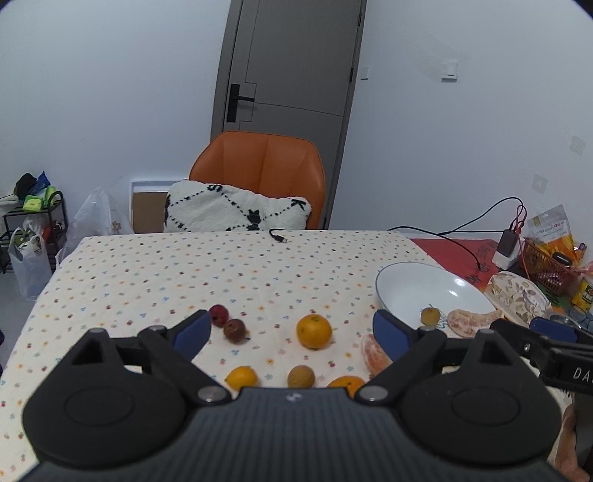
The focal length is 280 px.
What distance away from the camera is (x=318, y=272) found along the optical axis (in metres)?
0.452

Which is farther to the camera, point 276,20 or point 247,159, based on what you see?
point 276,20

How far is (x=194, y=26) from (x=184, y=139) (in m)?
0.738

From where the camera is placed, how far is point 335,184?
1960 millimetres

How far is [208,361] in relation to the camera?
0.853 ft

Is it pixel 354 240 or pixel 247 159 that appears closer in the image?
pixel 354 240

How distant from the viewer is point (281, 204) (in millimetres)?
899

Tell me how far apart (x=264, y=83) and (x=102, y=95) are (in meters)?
1.020

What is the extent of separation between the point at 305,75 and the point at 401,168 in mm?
869

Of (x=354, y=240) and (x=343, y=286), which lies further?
(x=354, y=240)

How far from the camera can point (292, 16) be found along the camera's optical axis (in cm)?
128.7

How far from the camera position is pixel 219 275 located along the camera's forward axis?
1.324ft

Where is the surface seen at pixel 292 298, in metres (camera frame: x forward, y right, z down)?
(0.382, 0.000, 0.071)

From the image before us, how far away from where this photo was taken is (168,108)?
1368mm

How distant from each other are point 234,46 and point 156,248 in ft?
4.829

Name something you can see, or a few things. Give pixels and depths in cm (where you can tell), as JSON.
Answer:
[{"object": "orange chair", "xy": [259, 167], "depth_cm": 98.0}, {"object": "red basket", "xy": [545, 263]}, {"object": "peeled segment", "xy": [374, 354], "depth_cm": 27.5}, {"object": "small brown fruit", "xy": [430, 316], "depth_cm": 33.7}, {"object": "white plate", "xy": [408, 282], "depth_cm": 42.1}]

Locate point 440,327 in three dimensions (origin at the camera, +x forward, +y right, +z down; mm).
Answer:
(346, 213, 115)

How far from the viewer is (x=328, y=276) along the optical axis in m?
0.447
